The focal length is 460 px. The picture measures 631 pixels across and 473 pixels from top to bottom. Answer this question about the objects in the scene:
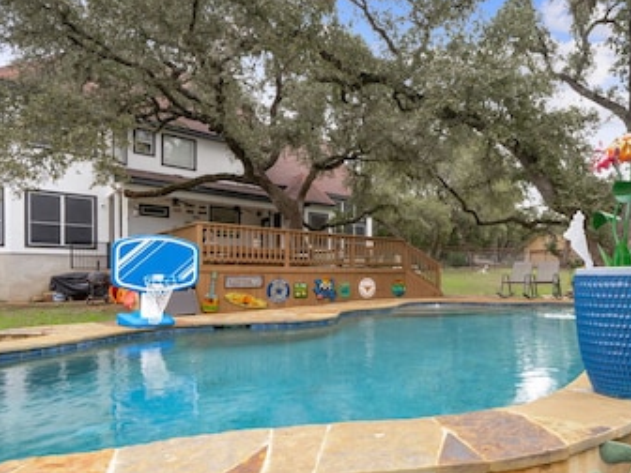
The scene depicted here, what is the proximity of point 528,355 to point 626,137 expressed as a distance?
4.07 meters

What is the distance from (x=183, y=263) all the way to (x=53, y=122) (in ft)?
17.5

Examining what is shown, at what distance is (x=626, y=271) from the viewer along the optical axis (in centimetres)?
209

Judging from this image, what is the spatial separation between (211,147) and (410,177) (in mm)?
8965

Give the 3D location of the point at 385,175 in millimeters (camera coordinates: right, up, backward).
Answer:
(2511, 2024, -15663)

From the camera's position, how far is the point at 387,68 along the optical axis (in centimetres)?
1219

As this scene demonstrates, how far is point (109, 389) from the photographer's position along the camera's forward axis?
503 cm

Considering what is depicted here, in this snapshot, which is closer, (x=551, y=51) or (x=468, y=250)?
(x=551, y=51)

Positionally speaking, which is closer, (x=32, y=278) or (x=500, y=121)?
(x=500, y=121)

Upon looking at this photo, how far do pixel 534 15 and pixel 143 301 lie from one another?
1193cm

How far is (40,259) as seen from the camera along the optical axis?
16.4 meters

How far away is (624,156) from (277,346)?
5.70 m

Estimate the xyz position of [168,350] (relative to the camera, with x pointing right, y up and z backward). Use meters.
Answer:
(-1.99, -1.66, -7.12)

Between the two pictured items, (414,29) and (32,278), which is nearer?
(414,29)

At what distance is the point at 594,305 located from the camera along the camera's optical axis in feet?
7.28

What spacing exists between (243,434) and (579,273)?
1851 mm

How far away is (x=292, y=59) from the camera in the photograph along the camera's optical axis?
37.7 ft

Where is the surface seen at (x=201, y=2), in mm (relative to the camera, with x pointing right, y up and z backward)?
(-2257, 5043, -11392)

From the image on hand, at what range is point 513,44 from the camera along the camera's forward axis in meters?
11.8

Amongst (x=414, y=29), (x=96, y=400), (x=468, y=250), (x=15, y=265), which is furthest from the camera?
(x=468, y=250)

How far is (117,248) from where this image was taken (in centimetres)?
830

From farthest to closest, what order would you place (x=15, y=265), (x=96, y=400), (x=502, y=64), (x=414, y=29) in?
(x=15, y=265) → (x=414, y=29) → (x=502, y=64) → (x=96, y=400)

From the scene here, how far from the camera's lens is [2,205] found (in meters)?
16.3
